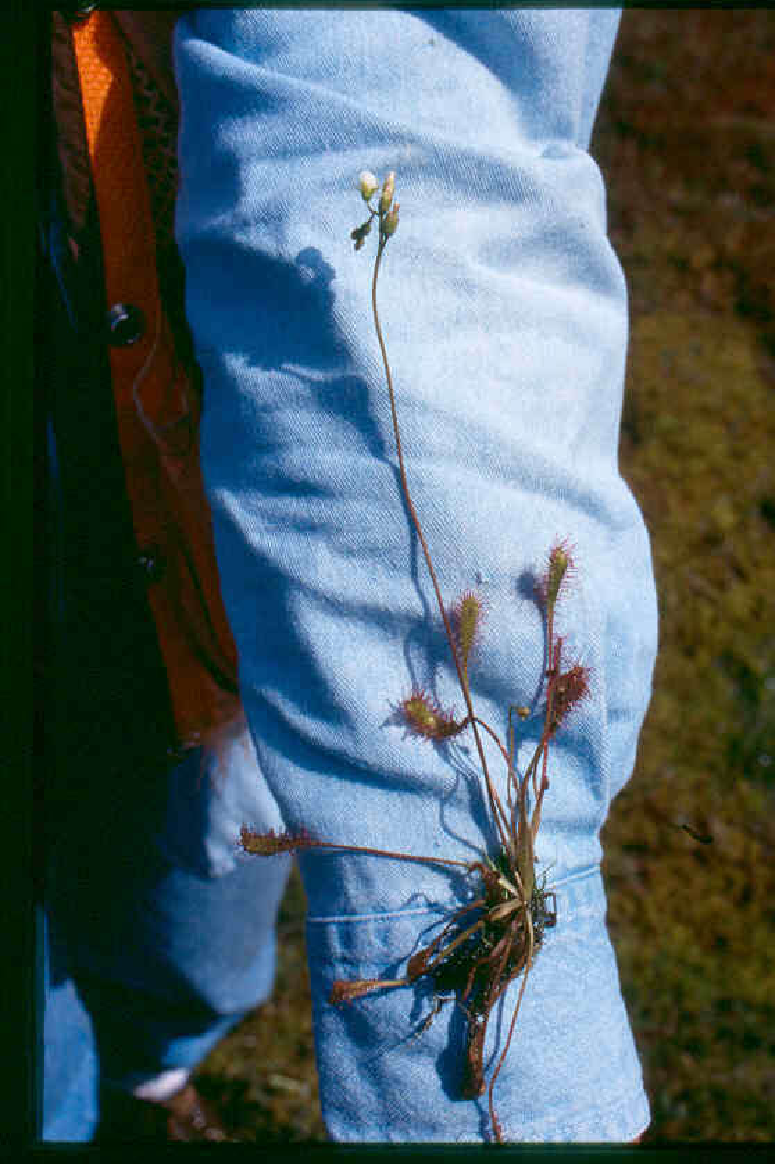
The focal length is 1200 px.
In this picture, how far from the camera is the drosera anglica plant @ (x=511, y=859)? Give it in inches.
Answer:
~14.3 inches
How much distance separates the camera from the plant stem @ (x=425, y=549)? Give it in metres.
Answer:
~0.353 metres
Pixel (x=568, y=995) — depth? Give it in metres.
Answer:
~0.365 metres
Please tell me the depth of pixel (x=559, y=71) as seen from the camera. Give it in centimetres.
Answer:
~36.9 centimetres
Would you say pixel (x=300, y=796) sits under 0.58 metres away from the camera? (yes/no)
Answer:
yes
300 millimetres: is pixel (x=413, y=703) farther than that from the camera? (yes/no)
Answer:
yes
